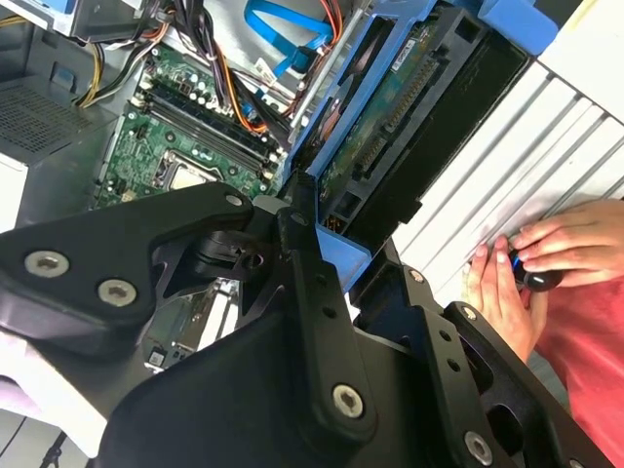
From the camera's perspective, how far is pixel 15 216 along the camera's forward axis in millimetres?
309

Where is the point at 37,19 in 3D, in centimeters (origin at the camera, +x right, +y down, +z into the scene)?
(-16.5, -12.7, 23.1)

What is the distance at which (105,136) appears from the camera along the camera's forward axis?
410 millimetres

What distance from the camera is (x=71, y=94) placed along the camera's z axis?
40.4 centimetres

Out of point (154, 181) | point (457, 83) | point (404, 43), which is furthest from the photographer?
point (154, 181)

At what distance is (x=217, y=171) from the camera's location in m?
0.433

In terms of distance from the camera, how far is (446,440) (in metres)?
0.069

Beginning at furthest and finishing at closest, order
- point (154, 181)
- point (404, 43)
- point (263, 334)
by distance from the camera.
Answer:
point (154, 181), point (404, 43), point (263, 334)

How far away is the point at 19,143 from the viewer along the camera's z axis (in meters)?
0.302

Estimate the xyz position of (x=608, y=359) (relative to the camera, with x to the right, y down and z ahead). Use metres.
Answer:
(0.443, 0.191, 0.567)

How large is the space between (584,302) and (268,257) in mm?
659

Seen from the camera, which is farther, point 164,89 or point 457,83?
point 164,89

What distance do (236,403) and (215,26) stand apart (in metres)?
0.398

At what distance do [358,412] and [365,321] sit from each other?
0.067m

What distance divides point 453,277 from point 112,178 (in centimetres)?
44.9

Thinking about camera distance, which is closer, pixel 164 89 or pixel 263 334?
pixel 263 334

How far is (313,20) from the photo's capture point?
281 millimetres

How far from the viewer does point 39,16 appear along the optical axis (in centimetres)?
23.0

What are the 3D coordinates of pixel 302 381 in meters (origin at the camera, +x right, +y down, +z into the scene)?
(-0.001, 0.026, 0.068)

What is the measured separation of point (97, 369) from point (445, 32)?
10.9 centimetres

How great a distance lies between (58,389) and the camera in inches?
2.52

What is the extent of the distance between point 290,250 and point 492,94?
0.067 meters

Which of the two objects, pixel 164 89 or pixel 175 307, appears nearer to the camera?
pixel 164 89
